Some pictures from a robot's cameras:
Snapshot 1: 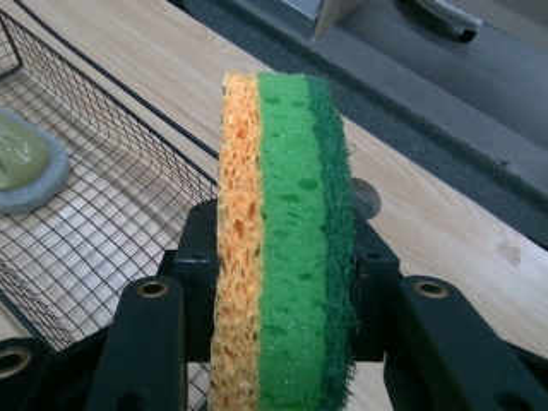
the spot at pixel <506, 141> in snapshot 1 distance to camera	53 inches
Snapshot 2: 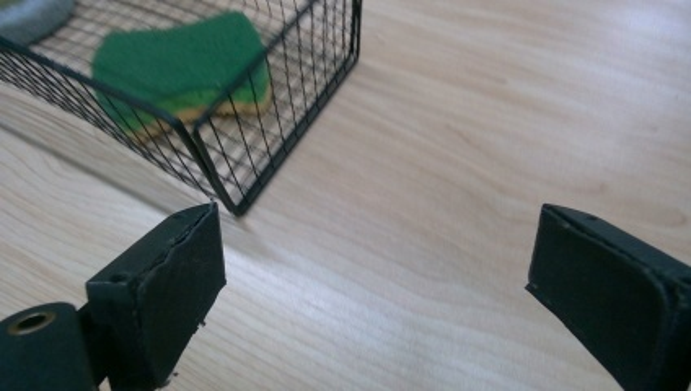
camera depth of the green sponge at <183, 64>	8 inches
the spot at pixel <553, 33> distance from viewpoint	11 inches
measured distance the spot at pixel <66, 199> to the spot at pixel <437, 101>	9 inches
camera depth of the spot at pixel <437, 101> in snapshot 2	9 inches
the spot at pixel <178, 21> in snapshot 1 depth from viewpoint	18 inches
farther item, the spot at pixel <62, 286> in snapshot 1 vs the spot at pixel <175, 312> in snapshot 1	the spot at pixel <62, 286> in snapshot 1
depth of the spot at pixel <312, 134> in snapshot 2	9 inches
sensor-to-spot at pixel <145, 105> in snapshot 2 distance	5 inches
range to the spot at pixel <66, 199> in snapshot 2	8 inches
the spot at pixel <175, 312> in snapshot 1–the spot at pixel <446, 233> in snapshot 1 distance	14 inches
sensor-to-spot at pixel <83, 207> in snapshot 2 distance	8 inches
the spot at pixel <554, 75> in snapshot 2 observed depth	10 inches
